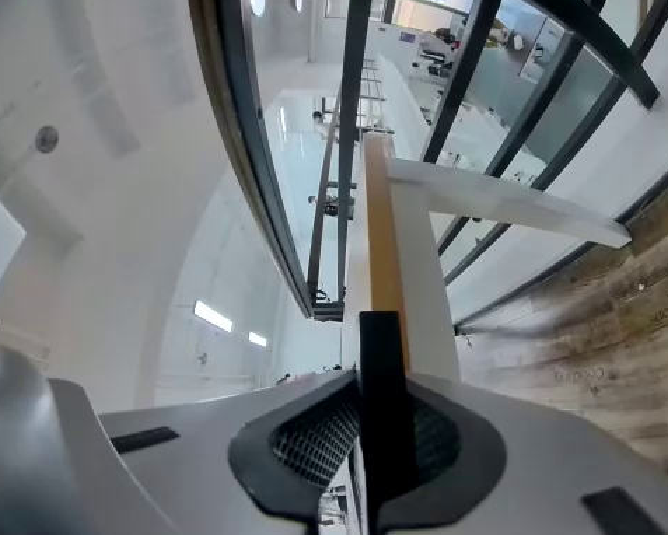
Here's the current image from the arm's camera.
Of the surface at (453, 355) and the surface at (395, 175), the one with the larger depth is the surface at (395, 175).
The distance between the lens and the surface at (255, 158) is 41 cm.
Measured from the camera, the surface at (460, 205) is 25 cm away.
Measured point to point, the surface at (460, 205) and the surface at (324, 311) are 126 cm apart.
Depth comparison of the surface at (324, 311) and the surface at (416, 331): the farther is the surface at (324, 311).
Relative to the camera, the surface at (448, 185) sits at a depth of 23 cm.
